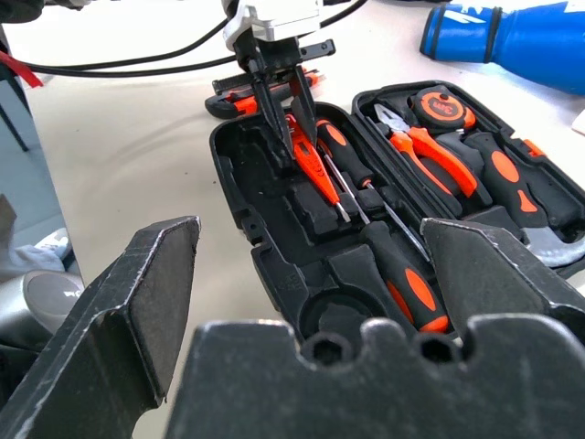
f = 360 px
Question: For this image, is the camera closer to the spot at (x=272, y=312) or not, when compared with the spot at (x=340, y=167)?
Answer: Yes.

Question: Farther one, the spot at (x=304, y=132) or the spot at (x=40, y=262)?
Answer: The spot at (x=40, y=262).

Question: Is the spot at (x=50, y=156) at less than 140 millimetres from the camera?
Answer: No.

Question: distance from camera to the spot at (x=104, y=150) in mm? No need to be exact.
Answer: 332 millimetres.

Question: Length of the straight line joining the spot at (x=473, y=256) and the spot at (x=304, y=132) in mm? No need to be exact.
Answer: 255 millimetres.

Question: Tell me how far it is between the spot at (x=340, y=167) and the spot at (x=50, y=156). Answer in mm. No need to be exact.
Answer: 263 millimetres.

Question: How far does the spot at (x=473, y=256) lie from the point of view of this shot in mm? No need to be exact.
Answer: 76 millimetres.

